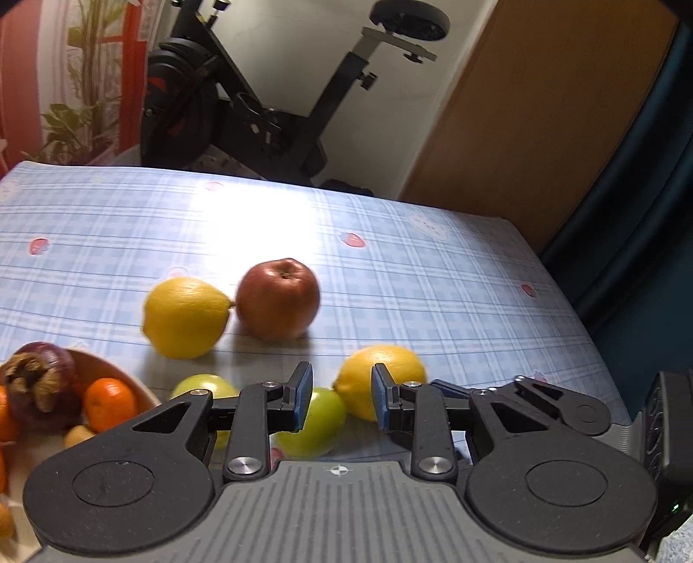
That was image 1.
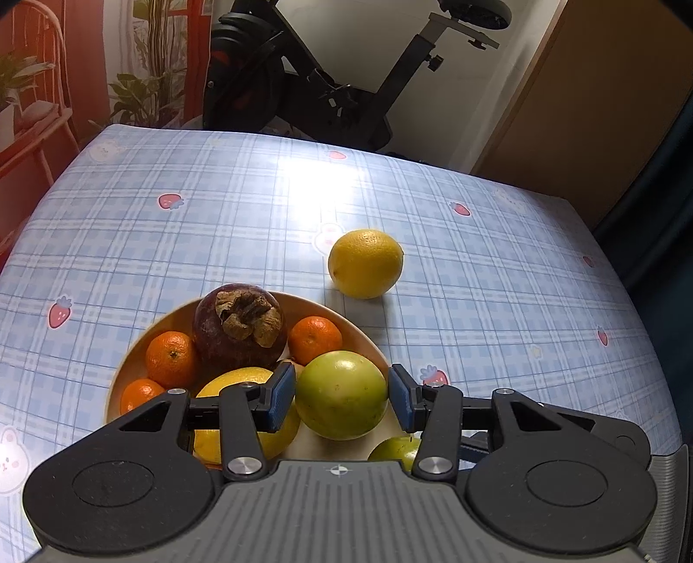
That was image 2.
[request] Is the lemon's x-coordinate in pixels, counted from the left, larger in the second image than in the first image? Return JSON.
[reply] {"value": "yes"}
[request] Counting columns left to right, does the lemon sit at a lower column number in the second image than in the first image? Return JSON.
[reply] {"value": "no"}
